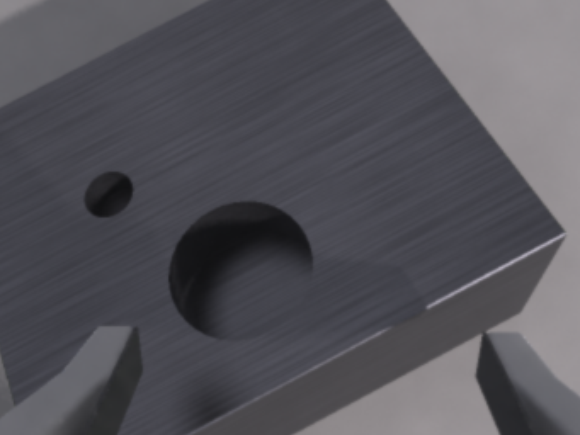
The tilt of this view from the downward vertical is 27°.
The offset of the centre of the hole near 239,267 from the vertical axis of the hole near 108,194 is 49 mm.
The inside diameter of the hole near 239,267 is 41 mm.
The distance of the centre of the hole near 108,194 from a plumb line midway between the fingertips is 85 mm.
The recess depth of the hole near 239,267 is 21 mm.
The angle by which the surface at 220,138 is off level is 0°.
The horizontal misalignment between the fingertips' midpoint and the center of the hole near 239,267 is 37 mm.
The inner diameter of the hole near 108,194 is 16 mm.
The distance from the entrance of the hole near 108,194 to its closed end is 11 mm.
